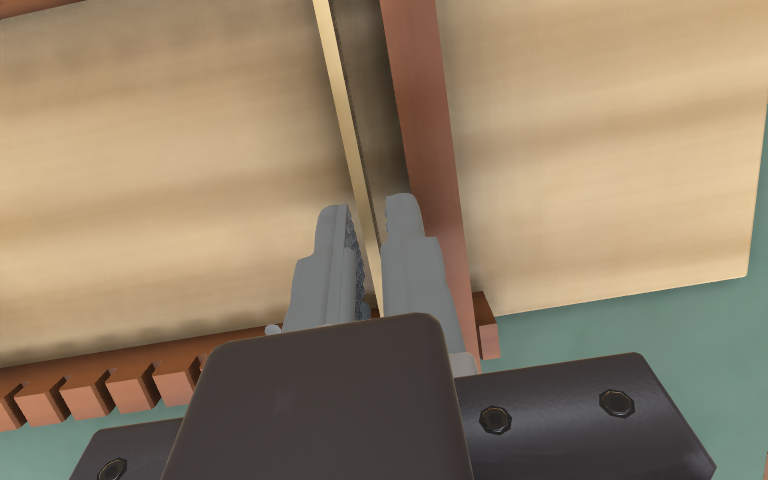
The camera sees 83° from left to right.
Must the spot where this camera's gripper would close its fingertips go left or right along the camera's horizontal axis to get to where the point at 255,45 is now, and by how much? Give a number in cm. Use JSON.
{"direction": "left", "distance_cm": 4.8}

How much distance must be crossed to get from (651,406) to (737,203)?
0.618 feet

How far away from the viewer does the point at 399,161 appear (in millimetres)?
193

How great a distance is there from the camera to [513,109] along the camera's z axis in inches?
7.29

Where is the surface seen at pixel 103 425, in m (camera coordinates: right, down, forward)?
(-0.168, 0.111, 0.260)

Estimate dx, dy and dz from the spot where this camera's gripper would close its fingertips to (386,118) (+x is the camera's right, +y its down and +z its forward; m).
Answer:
(0.005, -0.049, 0.029)

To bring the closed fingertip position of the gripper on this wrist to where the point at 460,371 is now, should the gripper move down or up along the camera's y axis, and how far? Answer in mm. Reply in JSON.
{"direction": "down", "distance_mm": 28}

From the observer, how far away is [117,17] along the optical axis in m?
0.174

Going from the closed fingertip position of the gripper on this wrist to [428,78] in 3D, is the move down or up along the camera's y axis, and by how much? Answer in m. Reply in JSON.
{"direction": "up", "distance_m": 0.054}

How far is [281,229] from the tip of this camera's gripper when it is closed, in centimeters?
6.5

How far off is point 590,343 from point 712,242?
3.02 inches

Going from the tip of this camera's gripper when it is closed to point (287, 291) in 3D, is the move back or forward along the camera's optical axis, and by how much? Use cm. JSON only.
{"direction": "forward", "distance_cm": 5.9}

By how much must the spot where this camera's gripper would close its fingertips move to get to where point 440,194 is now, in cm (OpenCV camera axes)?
(2.5, -1.5, 1.0)

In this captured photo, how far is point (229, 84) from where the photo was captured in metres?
0.182

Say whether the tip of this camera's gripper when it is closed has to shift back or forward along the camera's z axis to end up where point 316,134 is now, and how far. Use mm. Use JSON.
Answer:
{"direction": "forward", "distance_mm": 31}

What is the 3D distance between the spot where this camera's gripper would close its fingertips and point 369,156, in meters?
0.048

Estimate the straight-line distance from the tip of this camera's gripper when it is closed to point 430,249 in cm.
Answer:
4.3

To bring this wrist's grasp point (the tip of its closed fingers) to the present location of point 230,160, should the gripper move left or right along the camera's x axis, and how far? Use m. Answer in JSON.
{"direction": "left", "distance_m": 0.065}

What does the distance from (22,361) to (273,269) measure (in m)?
0.150

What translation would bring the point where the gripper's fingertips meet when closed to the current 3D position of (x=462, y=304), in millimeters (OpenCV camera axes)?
(37, 30, 27)
